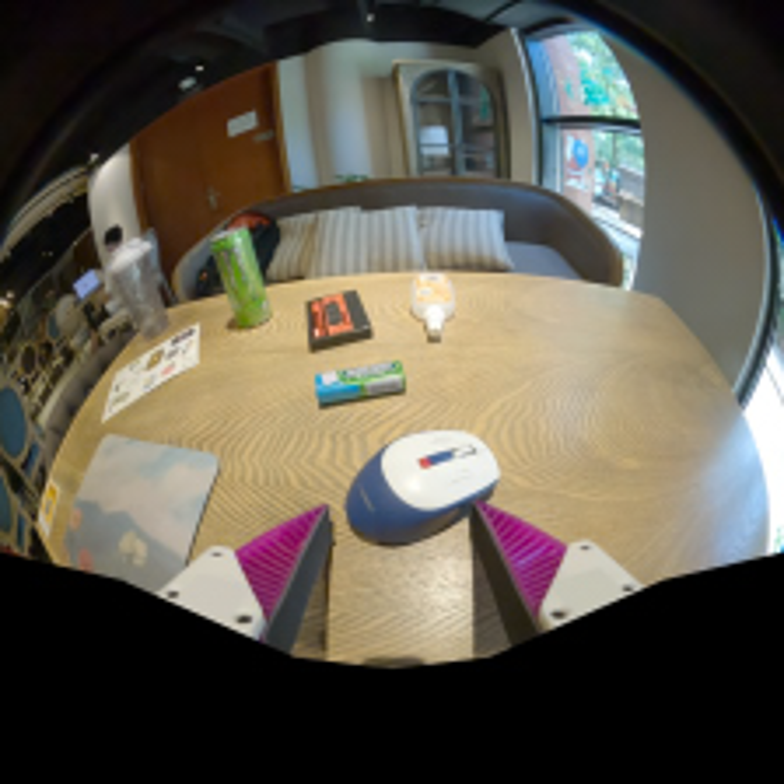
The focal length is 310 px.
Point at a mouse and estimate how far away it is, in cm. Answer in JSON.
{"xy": [418, 484], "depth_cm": 17.7}
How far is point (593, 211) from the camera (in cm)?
128.9
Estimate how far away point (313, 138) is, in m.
1.966
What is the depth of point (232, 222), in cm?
128.4
